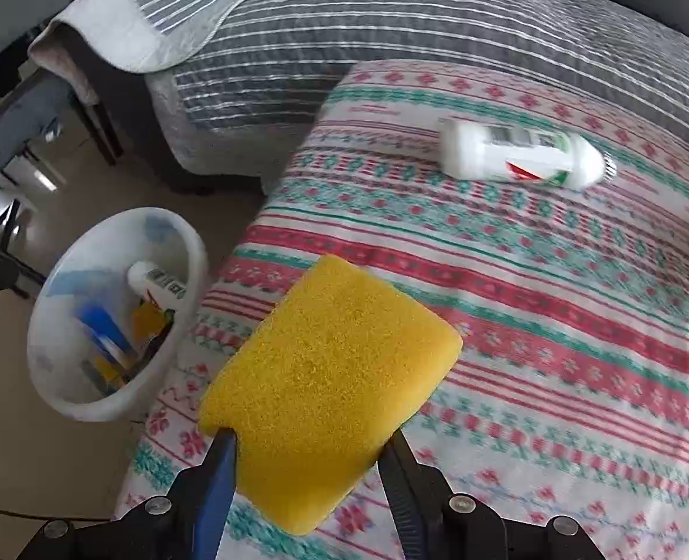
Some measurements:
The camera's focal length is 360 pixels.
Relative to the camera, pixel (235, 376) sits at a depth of 11.1 cm.
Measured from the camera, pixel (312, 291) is 12.4 cm away.
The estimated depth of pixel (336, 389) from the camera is 10.5 cm.
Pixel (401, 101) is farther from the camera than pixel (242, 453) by 16.7 cm.
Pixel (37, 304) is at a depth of 24.5 cm.
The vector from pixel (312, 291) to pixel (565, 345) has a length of 12.7 cm.
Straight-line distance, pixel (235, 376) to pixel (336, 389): 3.4 cm.
